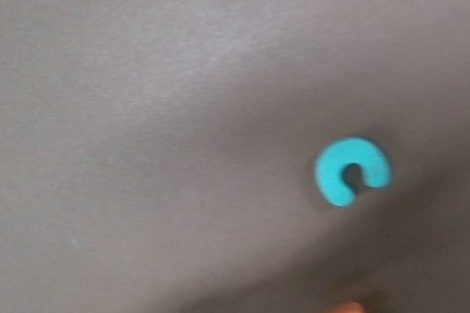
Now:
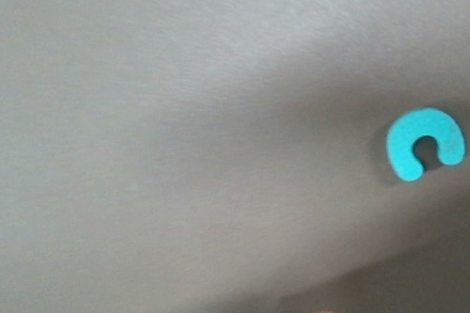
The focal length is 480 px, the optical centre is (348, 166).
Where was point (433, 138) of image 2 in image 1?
[359, 165]
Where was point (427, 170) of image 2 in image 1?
[356, 195]
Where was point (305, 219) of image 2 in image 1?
[246, 252]
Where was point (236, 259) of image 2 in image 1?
[182, 298]
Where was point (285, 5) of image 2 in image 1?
[207, 53]
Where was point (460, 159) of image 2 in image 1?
[385, 181]
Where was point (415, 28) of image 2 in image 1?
[331, 65]
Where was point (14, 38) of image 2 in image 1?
out of view
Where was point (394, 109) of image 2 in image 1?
[319, 140]
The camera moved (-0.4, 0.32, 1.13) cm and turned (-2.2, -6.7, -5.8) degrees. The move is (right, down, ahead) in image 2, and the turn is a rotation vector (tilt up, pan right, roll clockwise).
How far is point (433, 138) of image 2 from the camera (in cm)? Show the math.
In image 1: (359, 165)
Lens distortion: small
Corrected for the turn = (359, 165) rotated by (2.2, 6.7, 5.8) degrees = (416, 150)
Shift in x = 416 − 433 = -17 px
Pixels from centre = 416 − 348 = 68 px
Depth = (focal length × move right − pixels from centre × move ahead) / shift = (480 × (-0.4) − 68 × 1.13) / (-17) = (-192 − 76.84) / (-17) = -268.84 / (-17) = 15.8 cm
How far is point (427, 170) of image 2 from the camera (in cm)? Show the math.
In image 1: (356, 195)
Lens distortion: small
Corrected for the turn = (356, 195) rotated by (2.2, 6.7, 5.8) degrees = (410, 180)
Shift in x = 410 − 427 = -17 px
Pixels from centre = 410 − 348 = 62 px
Depth = (focal length × move right − pixels from centre × move ahead) / shift = (480 × (-0.4) − 62 × 1.13) / (-17) = (-192 − 70.06) / (-17) = -262.06 / (-17) = 15.4 cm
